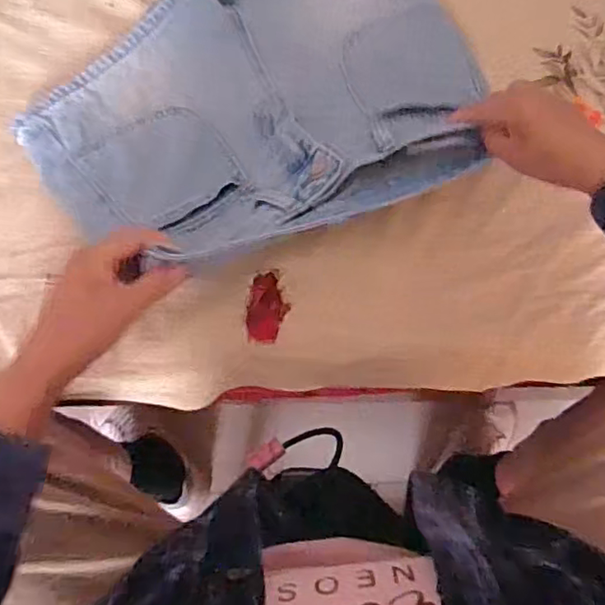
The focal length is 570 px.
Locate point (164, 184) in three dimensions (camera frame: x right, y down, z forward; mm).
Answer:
(-133, -118, 554)

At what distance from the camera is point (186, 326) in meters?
0.52

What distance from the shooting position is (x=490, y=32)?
0.62 meters

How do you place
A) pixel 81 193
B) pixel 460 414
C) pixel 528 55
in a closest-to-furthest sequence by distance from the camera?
pixel 81 193, pixel 528 55, pixel 460 414

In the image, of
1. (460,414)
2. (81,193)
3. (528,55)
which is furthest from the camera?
(460,414)

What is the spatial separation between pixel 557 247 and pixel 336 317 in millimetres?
222

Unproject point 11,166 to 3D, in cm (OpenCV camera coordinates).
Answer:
(-28.3, -13.7, 56.8)

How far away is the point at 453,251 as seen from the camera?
54.0cm

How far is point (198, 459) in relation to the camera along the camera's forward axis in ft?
3.08

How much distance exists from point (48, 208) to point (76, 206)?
0.116ft

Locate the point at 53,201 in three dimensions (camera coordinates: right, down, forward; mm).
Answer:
(-236, -101, 554)

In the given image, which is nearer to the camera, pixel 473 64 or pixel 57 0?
pixel 473 64

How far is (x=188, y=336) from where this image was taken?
520mm

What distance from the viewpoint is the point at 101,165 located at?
21.76 inches

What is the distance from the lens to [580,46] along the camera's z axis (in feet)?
1.99

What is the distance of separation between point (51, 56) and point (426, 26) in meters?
0.41

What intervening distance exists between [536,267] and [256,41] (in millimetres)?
370

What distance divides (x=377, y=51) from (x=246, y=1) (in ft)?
0.49

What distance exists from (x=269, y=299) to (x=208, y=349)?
7.1cm

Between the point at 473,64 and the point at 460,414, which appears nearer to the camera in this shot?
the point at 473,64

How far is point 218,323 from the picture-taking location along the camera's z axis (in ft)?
1.73

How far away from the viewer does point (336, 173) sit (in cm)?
47.4

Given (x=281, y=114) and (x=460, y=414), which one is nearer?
(x=281, y=114)
